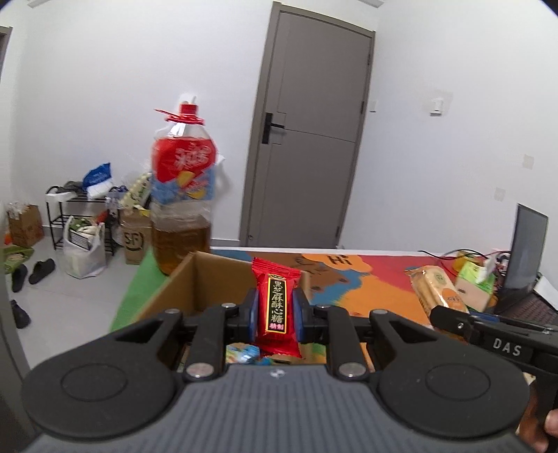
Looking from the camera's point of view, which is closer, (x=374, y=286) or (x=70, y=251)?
(x=374, y=286)

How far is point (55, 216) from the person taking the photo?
1.613m

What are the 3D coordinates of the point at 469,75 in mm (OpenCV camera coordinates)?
(950, -778, 832)

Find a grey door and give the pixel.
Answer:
(307, 146)

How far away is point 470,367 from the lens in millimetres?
49

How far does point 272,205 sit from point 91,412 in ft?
6.673

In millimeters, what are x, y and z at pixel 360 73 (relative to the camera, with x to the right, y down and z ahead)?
(679, -1294, 1744)

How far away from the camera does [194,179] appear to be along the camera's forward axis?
39.9 cm

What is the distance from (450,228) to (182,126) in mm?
1242

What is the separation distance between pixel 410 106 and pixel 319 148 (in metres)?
0.799

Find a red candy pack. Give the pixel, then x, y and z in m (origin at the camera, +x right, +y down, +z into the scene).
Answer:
[277,307], at (0.001, 0.041, 0.141)

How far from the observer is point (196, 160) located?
389 mm

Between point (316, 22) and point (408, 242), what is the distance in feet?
5.780

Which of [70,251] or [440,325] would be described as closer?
[440,325]

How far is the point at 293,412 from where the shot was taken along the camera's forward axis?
0.150 feet

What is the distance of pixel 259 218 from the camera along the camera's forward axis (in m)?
2.075

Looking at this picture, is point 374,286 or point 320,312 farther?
point 374,286

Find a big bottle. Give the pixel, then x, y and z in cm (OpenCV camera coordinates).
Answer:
(181,202), at (-15.4, -4.9, 40.2)

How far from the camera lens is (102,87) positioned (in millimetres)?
1392

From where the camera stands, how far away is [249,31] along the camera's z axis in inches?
57.97

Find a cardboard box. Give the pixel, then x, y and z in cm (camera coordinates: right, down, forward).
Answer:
(181, 289), at (-11.8, 7.1, 30.3)
